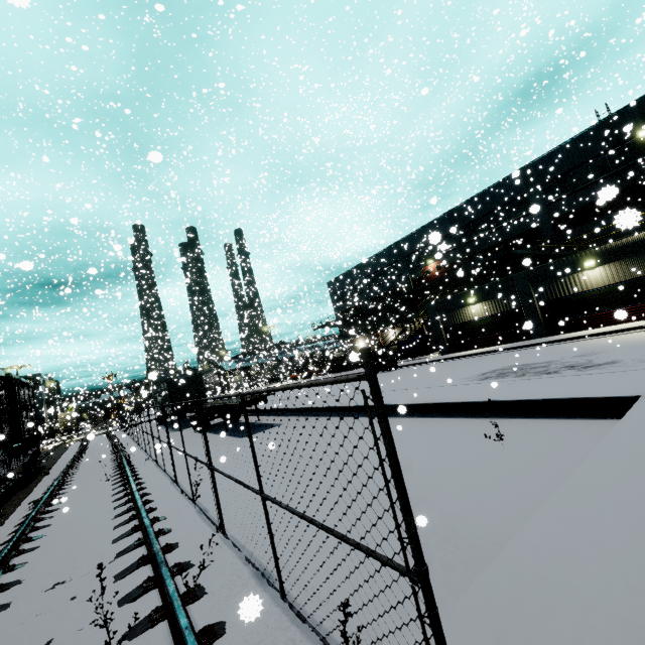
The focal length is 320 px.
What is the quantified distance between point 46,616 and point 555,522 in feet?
19.0

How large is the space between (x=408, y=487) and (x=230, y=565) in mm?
3258

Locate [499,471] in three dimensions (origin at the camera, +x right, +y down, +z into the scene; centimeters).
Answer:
(305, 257, 557)

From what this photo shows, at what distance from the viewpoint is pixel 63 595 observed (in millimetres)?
4207

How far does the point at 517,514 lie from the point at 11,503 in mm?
15356

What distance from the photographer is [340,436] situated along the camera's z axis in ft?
35.1

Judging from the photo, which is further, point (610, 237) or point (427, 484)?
point (610, 237)

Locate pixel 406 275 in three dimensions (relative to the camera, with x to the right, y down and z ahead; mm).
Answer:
(10886, -6062, 41719)

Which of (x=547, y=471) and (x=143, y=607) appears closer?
(x=143, y=607)

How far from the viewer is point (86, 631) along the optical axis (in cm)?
338

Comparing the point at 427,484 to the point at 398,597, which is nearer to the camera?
the point at 398,597

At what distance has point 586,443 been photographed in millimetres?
5789

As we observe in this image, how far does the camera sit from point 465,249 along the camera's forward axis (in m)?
35.0

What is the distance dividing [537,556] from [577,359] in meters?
13.2

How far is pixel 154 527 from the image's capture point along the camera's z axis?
563cm

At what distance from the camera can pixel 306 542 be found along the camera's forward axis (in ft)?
13.7

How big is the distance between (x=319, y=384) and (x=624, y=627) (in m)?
2.45

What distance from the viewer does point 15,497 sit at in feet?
39.1

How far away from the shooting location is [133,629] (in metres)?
3.17

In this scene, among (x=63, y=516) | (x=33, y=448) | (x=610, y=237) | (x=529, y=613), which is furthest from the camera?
(x=610, y=237)

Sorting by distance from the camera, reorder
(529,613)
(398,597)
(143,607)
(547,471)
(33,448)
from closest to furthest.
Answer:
(529,613) < (398,597) < (143,607) < (547,471) < (33,448)

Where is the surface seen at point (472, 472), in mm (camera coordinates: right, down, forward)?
(2686, 2686, 5789)

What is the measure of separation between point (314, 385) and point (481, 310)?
27.7 meters
